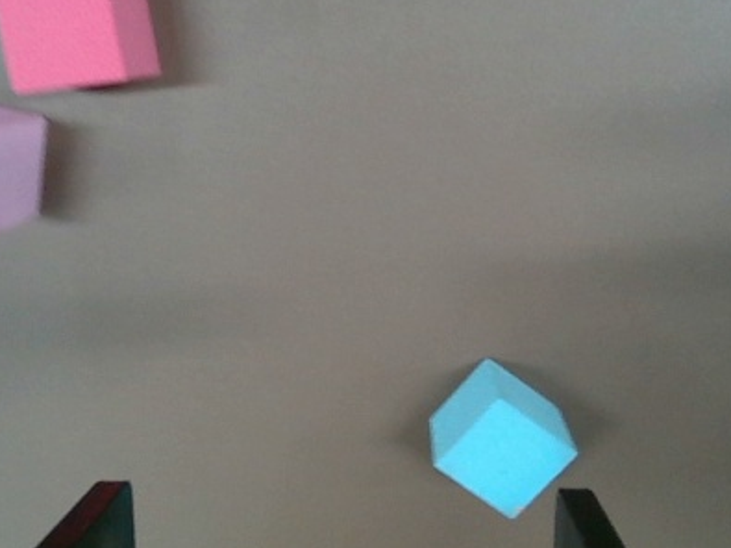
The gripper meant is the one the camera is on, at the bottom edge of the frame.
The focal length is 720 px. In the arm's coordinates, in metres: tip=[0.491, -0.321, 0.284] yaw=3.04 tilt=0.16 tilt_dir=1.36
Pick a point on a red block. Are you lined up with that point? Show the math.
Red block: at (71, 23)
Spot straight below the gripper: (381, 237)
Gap right in the image ≈ -0.153 m
Gap up in the image ≈ 0.128 m
Image right, in the arm's axes = (cos(yaw), sin(yaw)) = (cos(3.04), sin(3.04)) = (-0.995, 0.101)
Image up, in the arm's axes = (-sin(yaw), cos(yaw)) = (-0.101, -0.995)
Move = gap right × image right + gap up × image up = -0.153 × (-0.995, 0.101) + 0.128 × (-0.101, -0.995) = (0.139, -0.143) m
Target = tip + move = (0.491, -0.321) + (0.139, -0.143) = (0.630, -0.464) m
Distance to move = √(0.139² + (-0.143)²) = 0.199 m
Lined up (within 0.02 m)? 0.199 ≥ 0.02, so no
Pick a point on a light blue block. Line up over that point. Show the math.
Light blue block: at (500, 439)
Spot straight below the gripper: (381, 237)
Gap right in the image ≈ 0.069 m
Gap up in the image ≈ -0.111 m
Image right, in the arm's axes = (cos(yaw), sin(yaw)) = (cos(3.04), sin(3.04)) = (-0.995, 0.101)
Image up, in the arm's axes = (-sin(yaw), cos(yaw)) = (-0.101, -0.995)
Move = gap right × image right + gap up × image up = 0.069 × (-0.995, 0.101) + (-0.111) × (-0.101, -0.995) = (-0.057, 0.117) m
Target = tip + move = (0.491, -0.321) + (-0.057, 0.117) = (0.434, -0.204) m
Distance to move = √((-0.057)² + 0.117²) = 0.130 m
Lined up before moving (within 0.02 m)? 0.130 ≥ 0.02, so no
